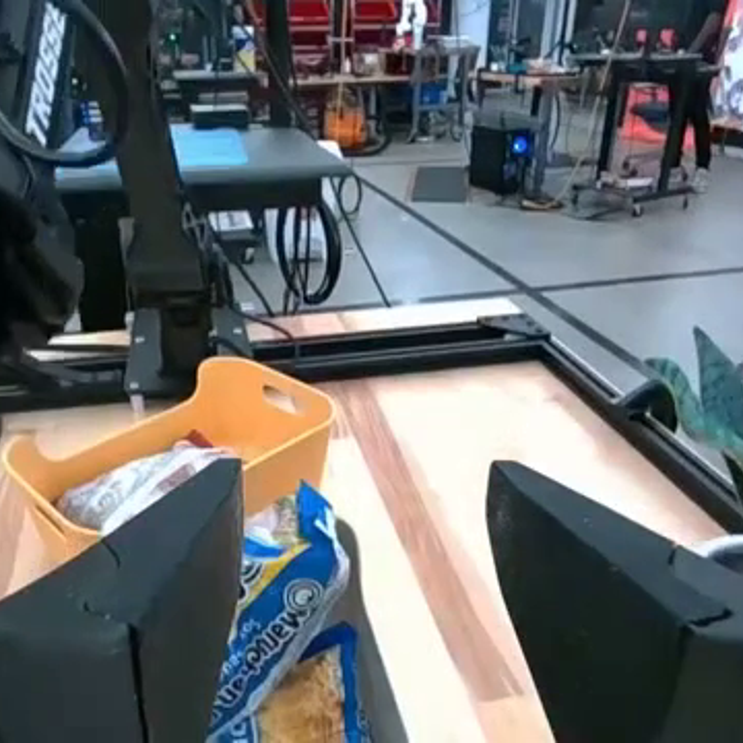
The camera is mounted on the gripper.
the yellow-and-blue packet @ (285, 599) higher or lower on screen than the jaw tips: Lower
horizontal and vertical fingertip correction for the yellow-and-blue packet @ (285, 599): Left 1.6 cm, down 12.2 cm
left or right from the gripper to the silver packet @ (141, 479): Left
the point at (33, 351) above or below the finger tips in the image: Above
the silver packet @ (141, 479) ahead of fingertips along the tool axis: 31.6 cm
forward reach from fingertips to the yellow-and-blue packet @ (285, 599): 12.3 cm
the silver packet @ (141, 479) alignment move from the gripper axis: Left 12.2 cm, down 17.7 cm
